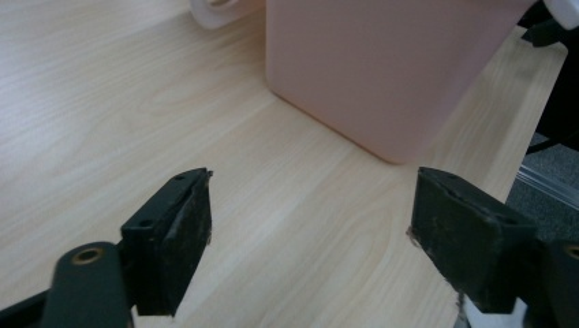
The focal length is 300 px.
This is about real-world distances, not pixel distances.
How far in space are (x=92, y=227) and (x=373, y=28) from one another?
0.20 m

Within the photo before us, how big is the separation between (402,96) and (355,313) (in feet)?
0.43

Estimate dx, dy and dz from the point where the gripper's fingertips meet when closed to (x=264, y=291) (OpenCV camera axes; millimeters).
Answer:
(-24, 62, 49)

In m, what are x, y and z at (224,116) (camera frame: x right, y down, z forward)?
(-0.053, -0.039, 0.242)

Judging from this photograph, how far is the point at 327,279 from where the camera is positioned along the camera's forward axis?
16.9cm

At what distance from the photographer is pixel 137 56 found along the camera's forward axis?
28.2 cm

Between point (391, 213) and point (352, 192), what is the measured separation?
0.03 m

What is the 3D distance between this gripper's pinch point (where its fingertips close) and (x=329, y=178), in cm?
10.2

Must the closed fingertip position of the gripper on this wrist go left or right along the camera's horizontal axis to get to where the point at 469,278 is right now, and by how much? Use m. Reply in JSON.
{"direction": "right", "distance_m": 0.036}

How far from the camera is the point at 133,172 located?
20.0 cm

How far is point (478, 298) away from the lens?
2.81 inches

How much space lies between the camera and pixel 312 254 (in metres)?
0.18

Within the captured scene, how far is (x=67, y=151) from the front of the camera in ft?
0.68

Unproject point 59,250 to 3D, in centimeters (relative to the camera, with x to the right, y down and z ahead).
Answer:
(-12.9, 4.8, 16.4)

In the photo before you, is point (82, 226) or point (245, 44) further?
point (245, 44)

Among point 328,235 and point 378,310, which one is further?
point 328,235

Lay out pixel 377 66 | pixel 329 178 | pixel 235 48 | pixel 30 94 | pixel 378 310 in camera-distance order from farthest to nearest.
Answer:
pixel 235 48, pixel 30 94, pixel 329 178, pixel 377 66, pixel 378 310

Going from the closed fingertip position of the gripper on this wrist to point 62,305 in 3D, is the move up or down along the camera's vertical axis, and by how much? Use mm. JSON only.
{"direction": "down", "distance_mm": 17}

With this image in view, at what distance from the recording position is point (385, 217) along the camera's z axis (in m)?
0.20

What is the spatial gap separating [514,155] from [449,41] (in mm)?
155

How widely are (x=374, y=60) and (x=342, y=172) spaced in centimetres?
8.0

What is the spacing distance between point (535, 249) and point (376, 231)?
12.9 centimetres

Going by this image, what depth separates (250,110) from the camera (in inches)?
9.86

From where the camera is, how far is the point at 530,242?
0.214 feet

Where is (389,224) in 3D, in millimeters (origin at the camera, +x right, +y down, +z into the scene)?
(66, 40, 195)

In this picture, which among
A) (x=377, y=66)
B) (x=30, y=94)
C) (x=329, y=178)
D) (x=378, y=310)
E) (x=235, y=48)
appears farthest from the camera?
(x=235, y=48)

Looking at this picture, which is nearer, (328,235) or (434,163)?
(328,235)
